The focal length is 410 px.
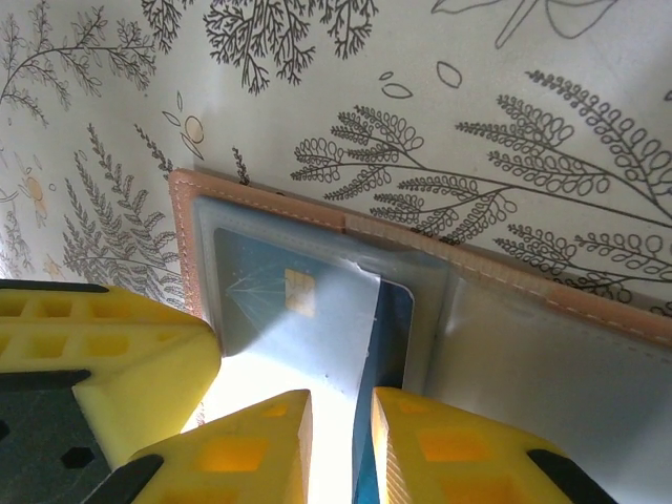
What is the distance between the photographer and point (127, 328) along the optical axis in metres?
0.106

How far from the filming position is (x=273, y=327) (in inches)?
4.40

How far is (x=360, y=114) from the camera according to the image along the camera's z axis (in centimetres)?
8.3

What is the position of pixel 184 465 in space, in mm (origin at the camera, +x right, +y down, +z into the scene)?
(-23, 32, 61)

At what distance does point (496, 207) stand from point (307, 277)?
0.150 ft

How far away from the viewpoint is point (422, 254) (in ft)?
0.273

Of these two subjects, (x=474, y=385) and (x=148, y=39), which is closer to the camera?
(x=474, y=385)

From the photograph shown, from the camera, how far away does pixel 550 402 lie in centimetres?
7.7

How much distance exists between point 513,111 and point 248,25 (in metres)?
0.061

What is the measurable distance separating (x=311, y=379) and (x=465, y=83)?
82 mm

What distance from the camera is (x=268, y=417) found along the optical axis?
76mm

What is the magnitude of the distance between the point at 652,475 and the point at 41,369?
0.394 feet

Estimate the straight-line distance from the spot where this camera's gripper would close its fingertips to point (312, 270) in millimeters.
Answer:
32

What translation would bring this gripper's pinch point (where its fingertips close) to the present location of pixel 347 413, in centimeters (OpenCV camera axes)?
(0.1, 0.8, 1.7)

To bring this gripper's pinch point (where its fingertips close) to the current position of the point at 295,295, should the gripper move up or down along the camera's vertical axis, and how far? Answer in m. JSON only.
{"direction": "up", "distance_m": 0.025}

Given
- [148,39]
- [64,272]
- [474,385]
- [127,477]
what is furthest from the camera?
[64,272]

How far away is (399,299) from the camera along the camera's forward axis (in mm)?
84

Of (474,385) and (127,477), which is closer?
(127,477)

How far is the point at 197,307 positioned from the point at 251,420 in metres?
0.073

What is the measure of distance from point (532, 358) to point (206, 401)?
4.99 inches

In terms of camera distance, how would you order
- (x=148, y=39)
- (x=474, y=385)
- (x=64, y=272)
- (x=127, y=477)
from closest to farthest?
(x=127, y=477), (x=474, y=385), (x=148, y=39), (x=64, y=272)

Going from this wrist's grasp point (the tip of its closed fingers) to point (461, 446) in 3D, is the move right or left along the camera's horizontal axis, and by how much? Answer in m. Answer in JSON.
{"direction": "right", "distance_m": 0.020}

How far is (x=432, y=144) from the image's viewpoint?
0.077m

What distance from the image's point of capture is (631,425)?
0.071 meters

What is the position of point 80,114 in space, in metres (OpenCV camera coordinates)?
(-0.091, -0.048, 0.143)

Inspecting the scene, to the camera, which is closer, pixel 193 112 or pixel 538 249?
pixel 538 249

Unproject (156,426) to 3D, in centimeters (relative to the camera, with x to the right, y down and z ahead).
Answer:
(-4.5, 4.3, 10.1)
